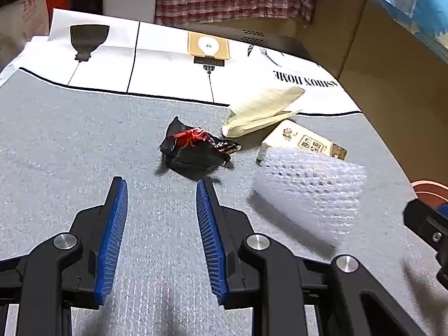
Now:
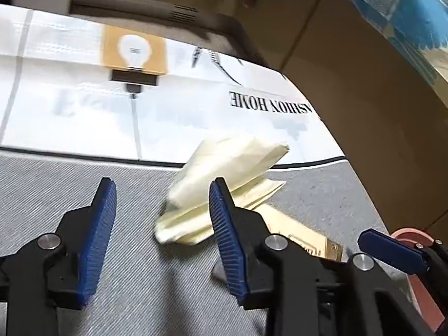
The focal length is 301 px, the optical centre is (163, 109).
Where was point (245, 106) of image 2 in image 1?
[285, 80]
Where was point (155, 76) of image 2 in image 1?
[223, 61]
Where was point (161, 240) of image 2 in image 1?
[225, 133]
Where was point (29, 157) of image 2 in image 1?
[146, 98]
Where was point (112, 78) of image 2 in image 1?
[195, 61]
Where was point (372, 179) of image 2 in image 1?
[416, 163]
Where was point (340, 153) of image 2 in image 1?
[356, 110]
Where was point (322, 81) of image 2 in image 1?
[370, 83]
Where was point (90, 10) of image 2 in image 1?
hidden
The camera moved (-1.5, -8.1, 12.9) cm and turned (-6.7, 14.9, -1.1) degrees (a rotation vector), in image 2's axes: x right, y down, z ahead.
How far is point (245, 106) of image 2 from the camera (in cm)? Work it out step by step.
In image 1: (285, 80)
Lens distortion: too large to triangulate
Depth ≈ 27.6 cm
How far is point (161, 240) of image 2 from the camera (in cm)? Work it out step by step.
In image 1: (225, 133)
Lens distortion: too large to triangulate
Depth ≈ 15.2 cm
